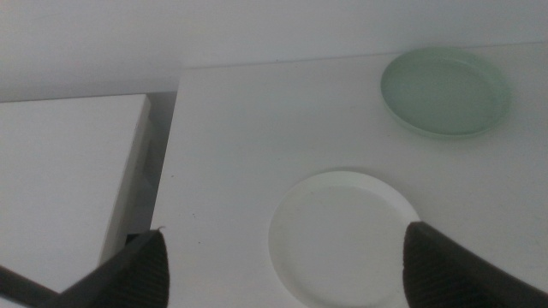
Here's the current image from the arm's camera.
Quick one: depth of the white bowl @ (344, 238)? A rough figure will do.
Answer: 479 millimetres
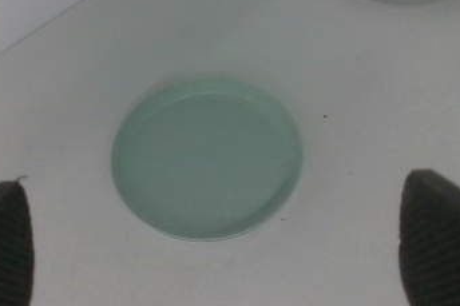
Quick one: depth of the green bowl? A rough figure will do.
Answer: 605 millimetres
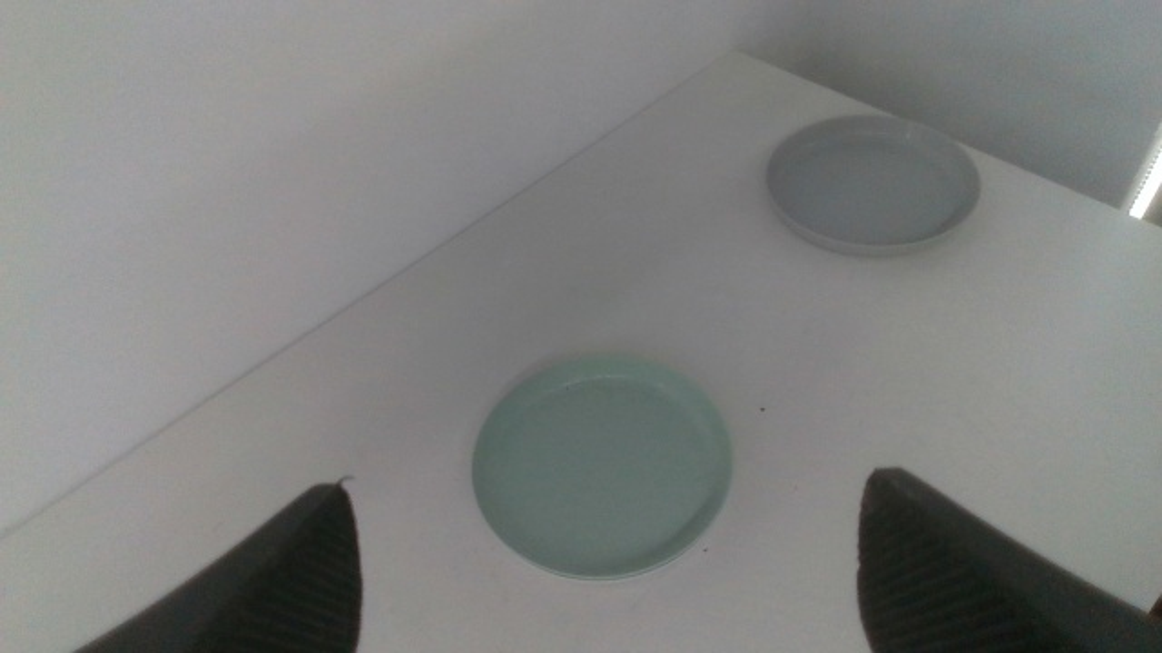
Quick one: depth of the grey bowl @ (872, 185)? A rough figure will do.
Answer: 743 millimetres
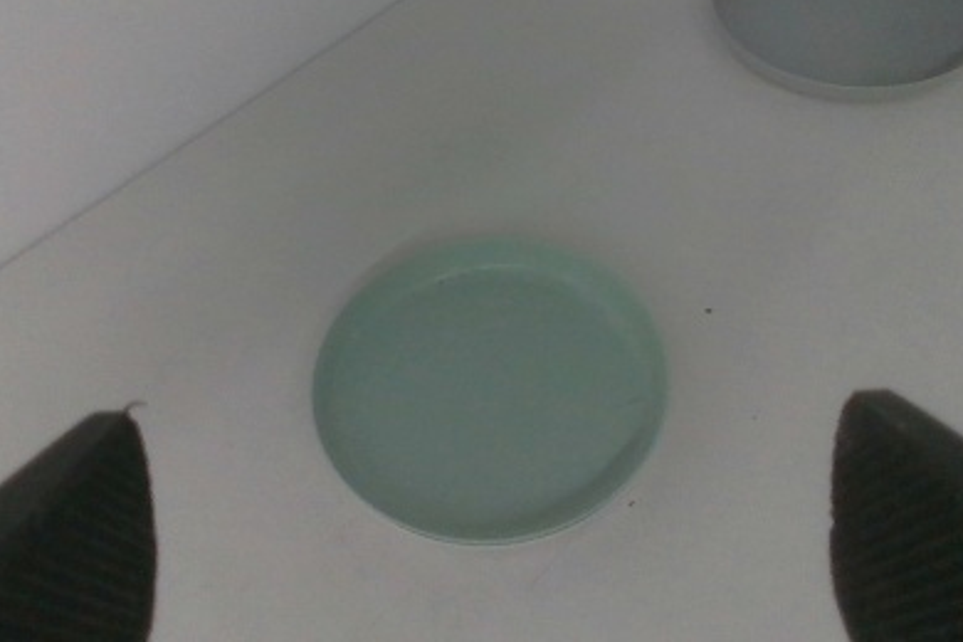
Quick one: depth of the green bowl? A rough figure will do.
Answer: 601 millimetres
